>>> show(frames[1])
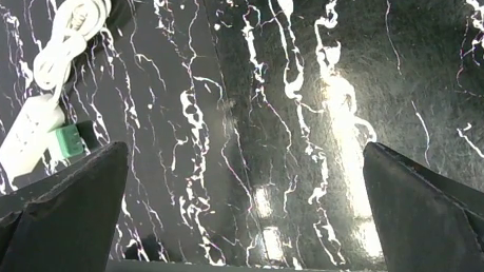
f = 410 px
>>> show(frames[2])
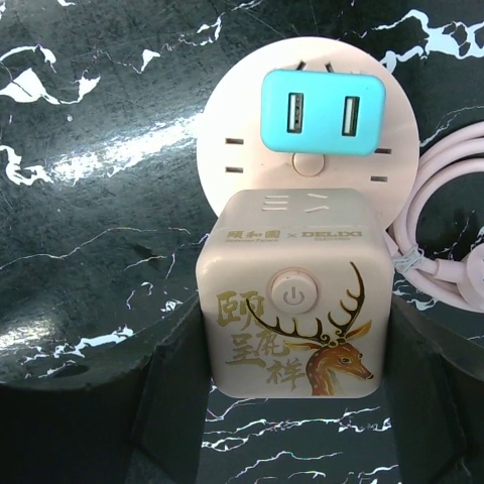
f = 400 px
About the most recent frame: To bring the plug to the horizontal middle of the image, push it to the left.
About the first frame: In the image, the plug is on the left.
